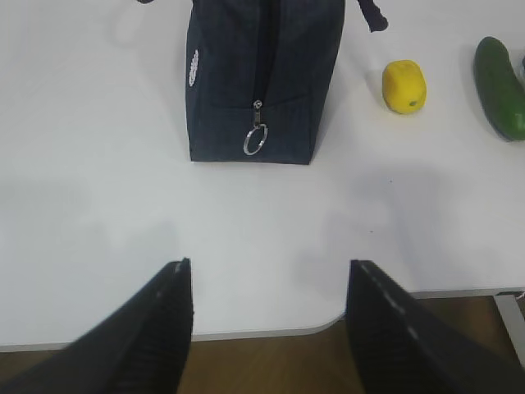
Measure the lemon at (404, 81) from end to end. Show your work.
True size ~ 6.7 cm
Endpoints: (404, 60), (404, 113)
Apparent size = 113 - 60 = 53 px
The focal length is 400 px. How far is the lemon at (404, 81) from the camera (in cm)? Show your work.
Distance = focal length * true size / apparent size = 400 * 6.7 / 53 = 50.6 cm
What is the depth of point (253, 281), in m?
0.358
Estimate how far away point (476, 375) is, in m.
0.064
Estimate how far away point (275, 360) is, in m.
0.984
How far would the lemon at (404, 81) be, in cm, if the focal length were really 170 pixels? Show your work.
Distance = focal length * true size / apparent size = 170 * 6.7 / 53 = 21.5 cm
